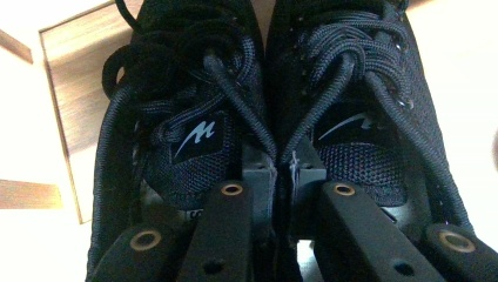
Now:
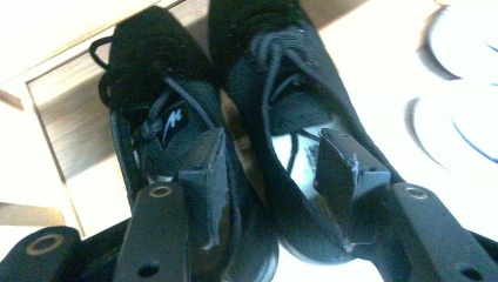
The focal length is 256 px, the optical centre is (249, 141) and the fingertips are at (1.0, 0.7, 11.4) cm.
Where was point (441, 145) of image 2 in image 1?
out of view
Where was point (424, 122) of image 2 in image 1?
out of view
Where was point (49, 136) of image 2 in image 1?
[57, 99]
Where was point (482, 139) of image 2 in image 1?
out of view
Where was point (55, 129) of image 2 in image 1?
[65, 92]
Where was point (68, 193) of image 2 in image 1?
[70, 170]
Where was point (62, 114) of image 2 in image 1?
[75, 75]
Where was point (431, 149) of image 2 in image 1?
out of view
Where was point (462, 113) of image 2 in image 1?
out of view
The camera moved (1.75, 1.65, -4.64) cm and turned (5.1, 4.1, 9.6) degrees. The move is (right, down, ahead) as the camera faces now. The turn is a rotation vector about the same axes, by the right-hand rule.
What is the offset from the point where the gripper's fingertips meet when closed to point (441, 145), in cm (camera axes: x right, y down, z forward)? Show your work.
Same point in image 1: out of view, so can't triangulate
Depth by eye ≈ 20.5 cm
Right of the camera = (x - centre x) * depth / focal length = (441 - 249) * 20.5 / 256 = 15.4 cm
Down from the camera = (y - centre y) * depth / focal length = (145 - 141) * 20.5 / 256 = 0.3 cm
Offset = (right, down, depth) - fingertips = (15.4, 0.3, 20.5) - (1.0, 0.7, 11.4) = (14.4, -0.4, 9.1) cm
Between the fingers? no
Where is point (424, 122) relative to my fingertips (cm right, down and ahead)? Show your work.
Same point in image 1: out of view, so can't triangulate
Depth by eye ≈ 21.4 cm
Right of the camera ≈ 14.8 cm
Down from the camera ≈ -1.6 cm
Offset = (right, down, depth) - fingertips = (14.8, -1.6, 21.4) - (1.0, 0.7, 11.4) = (13.8, -2.3, 10.0) cm
Between the fingers? no
